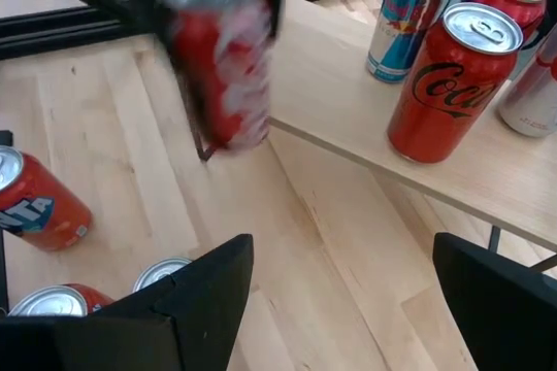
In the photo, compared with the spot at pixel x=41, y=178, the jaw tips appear lower.
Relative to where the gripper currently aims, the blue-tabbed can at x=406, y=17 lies 7.0 centimetres to the right and 9.5 centimetres up.
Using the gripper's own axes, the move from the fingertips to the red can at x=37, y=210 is 27.8 centimetres to the left, 7.6 centimetres down and 19.2 centimetres forward.
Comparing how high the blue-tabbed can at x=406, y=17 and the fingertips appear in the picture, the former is higher.
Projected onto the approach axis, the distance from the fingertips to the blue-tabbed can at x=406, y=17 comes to 24.4 centimetres.
